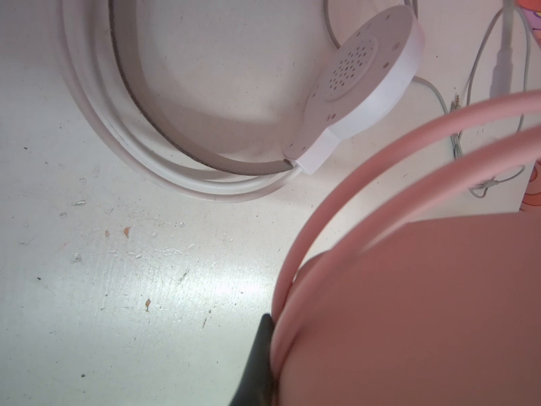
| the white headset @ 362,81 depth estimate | 6in. |
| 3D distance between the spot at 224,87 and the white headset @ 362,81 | 4in. |
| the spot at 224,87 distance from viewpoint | 7in. |
